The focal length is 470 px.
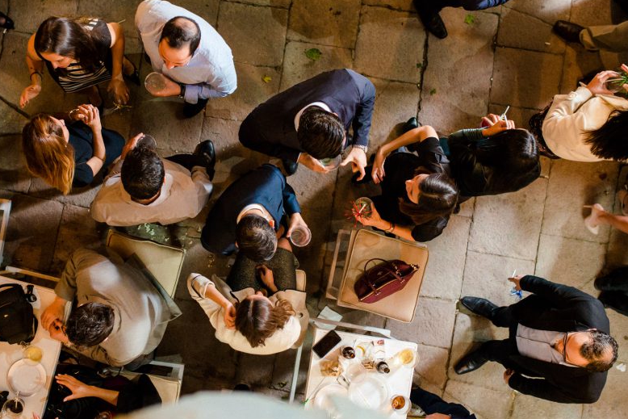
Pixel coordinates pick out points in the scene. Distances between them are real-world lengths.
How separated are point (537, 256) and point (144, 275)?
3.23m

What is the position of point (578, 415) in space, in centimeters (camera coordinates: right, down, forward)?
(223, 174, 414)

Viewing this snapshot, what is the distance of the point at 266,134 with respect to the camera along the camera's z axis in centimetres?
320

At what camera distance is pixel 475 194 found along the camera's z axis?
3.29 metres

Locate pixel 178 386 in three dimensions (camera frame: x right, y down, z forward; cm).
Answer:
(-97, 127, 335)

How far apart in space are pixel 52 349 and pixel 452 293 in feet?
10.3

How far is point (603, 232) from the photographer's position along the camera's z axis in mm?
4209

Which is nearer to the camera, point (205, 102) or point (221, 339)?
point (221, 339)

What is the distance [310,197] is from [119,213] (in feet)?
5.27

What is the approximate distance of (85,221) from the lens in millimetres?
3869

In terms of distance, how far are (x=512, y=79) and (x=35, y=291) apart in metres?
4.13

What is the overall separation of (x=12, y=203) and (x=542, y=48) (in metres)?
4.73

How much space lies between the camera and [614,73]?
11.8 ft

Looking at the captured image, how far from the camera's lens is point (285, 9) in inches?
159

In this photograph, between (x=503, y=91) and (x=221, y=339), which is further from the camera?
(x=503, y=91)

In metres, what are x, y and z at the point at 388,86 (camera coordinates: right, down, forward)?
(0.64, -1.06, 4.12)

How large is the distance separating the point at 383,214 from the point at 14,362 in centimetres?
272

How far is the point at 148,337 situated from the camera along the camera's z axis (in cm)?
317

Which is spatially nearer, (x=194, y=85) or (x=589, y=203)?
(x=194, y=85)

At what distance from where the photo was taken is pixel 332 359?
131 inches

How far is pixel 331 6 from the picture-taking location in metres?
4.08
